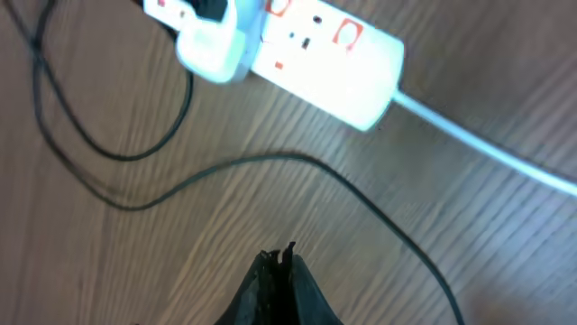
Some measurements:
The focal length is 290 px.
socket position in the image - (315, 45)
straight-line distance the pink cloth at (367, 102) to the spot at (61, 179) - Not visible
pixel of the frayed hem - Not in this picture
